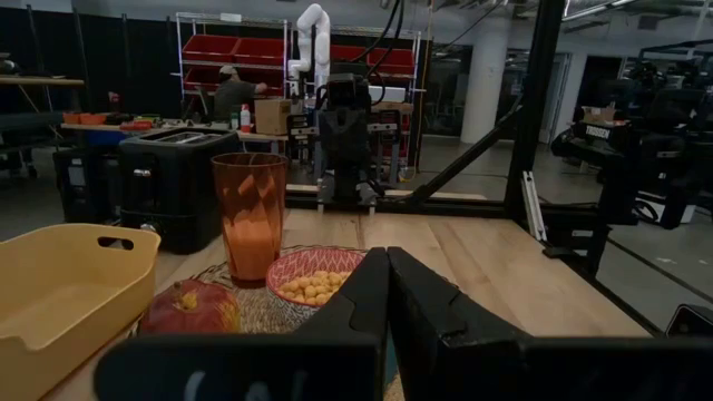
Can you tell me the distance from the gripper's fingers to the cup located at <248, 173>?
A: 8.1 cm B: 16.3 cm C: 4.0 cm D: 32.8 cm
D
What's the approach-axis offset to the bowl located at <328, 260> from the fingertips?
A: 7.0 cm B: 53.5 cm C: 27.1 cm D: 13.8 cm
C
How far laterally do the gripper fingers have to travel to be aligned with the bowl located at <328, 260>?
A: left by 4.7 cm B: right by 4.7 cm
A
